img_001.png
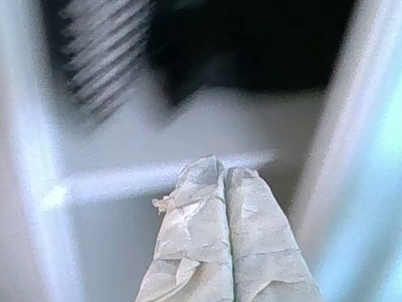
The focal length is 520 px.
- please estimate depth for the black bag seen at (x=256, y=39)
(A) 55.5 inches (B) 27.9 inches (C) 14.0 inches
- (B)
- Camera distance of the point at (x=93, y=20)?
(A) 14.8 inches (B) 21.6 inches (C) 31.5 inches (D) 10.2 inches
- (B)
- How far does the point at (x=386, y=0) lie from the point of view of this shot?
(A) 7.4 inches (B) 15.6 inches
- (B)
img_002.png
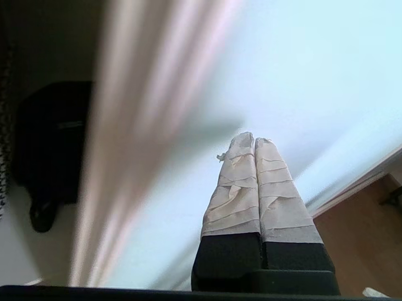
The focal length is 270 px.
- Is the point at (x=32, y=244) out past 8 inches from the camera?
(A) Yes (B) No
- (A)
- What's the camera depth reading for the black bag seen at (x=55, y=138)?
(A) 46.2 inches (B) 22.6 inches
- (B)
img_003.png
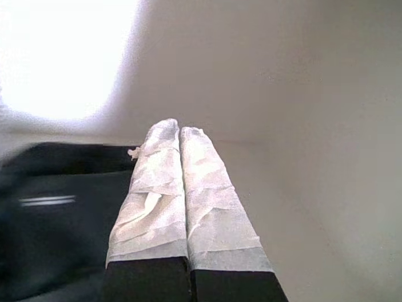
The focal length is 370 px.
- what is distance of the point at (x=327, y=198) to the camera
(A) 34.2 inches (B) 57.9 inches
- (A)
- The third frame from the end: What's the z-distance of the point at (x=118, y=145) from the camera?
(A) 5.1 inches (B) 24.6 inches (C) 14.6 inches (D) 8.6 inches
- (B)
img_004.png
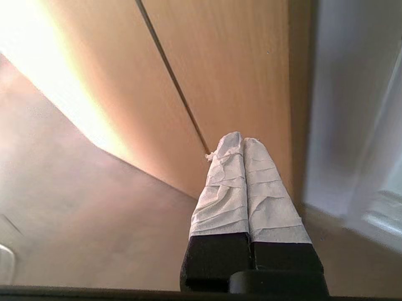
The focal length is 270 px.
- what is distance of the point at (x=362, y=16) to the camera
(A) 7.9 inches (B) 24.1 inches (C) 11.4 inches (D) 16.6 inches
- (C)
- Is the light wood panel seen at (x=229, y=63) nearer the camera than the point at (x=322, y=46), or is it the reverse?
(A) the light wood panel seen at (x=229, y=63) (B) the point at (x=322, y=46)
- (A)
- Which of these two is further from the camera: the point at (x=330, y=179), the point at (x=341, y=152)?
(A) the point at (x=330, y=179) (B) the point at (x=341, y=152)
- (A)
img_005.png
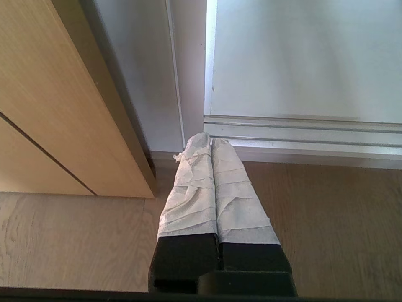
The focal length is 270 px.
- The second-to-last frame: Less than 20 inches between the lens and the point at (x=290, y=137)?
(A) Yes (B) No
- (A)
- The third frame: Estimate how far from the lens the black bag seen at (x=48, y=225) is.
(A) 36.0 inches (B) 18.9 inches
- (B)
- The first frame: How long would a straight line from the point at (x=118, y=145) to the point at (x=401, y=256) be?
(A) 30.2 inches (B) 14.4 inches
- (B)
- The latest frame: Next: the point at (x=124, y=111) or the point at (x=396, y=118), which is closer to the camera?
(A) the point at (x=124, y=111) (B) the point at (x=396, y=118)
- (A)
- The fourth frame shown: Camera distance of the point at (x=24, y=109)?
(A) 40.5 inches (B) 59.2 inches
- (B)
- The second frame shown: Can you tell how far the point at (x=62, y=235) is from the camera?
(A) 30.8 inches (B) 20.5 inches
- (B)
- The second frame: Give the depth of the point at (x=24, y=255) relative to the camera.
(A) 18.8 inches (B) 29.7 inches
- (A)
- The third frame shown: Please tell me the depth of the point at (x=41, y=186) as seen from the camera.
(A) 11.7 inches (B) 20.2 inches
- (B)
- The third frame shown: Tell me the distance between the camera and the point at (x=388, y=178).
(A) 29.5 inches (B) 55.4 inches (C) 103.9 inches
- (A)
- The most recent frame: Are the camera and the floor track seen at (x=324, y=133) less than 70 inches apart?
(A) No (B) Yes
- (B)
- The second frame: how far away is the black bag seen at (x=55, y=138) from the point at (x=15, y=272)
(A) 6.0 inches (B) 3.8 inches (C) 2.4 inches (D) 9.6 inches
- (D)
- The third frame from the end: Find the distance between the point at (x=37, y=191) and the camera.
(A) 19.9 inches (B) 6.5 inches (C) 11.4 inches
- (A)
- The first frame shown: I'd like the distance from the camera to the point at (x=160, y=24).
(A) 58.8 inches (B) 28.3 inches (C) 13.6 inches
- (B)
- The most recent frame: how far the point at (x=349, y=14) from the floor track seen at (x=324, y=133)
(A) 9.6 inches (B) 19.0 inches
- (B)
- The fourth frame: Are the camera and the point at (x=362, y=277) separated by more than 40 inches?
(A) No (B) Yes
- (A)
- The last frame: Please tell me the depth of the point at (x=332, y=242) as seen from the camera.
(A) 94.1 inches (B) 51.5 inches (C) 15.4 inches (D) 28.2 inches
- (D)
